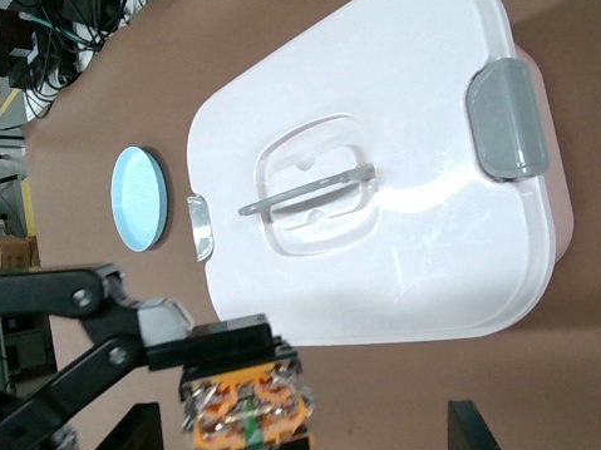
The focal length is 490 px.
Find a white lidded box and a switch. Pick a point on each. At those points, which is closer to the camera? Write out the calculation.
White lidded box: at (359, 119), depth ≈ 33.5 cm
Switch: at (247, 411), depth ≈ 13.7 cm
Depths: 13.7 < 33.5
Closer to the camera: switch
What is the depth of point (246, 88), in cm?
41.5
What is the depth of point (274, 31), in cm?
60.8
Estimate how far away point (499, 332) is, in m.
0.439
